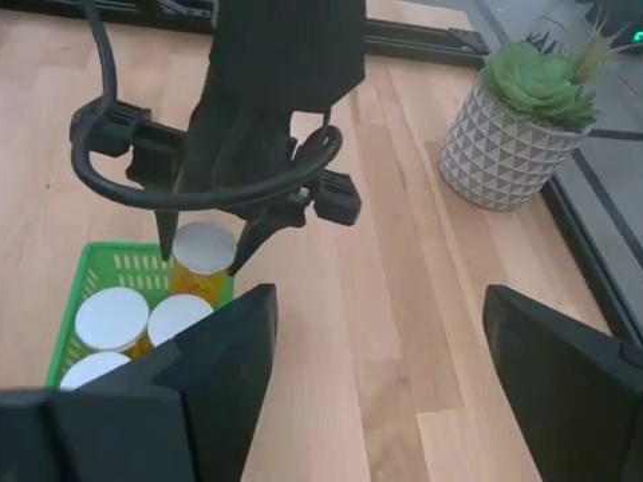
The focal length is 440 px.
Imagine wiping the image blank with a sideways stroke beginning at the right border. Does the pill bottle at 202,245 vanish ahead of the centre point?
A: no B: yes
A

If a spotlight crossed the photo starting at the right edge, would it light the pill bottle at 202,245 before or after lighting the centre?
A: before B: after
B

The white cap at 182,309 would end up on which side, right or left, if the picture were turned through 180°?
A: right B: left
A

